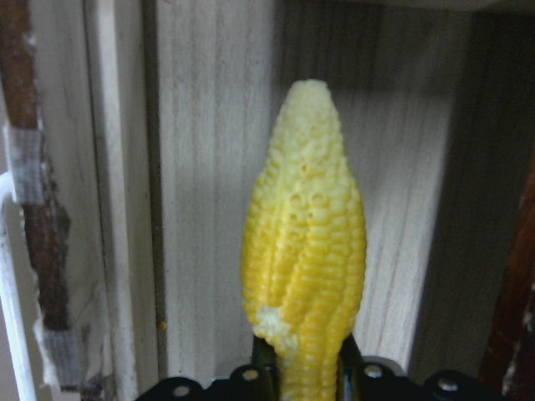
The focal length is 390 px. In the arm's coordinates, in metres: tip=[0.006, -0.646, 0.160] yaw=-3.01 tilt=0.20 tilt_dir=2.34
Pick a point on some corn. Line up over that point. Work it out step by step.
Corn: at (304, 250)
Where the gripper would land: (284, 292)
Offset right in the image ≈ -0.004 m
Offset up in the image ≈ 0.053 m
Image right, in the arm's axes = (cos(yaw), sin(yaw)) = (cos(-3.01), sin(-3.01)) = (-0.991, -0.131)
Image up, in the arm's axes = (-sin(yaw), cos(yaw)) = (0.131, -0.991)
Move = offset right * image right + offset up * image up = -0.004 * (-0.991, -0.131) + 0.053 * (0.131, -0.991) = (0.011, -0.052) m
Goal = tip + move = (0.006, -0.646) + (0.011, -0.052) = (0.017, -0.698) m
Distance to move = sqrt(0.011^2 + (-0.052)^2) = 0.053 m
Lined up to begin with (within 0.02 m)? 0.053 >= 0.02, so no
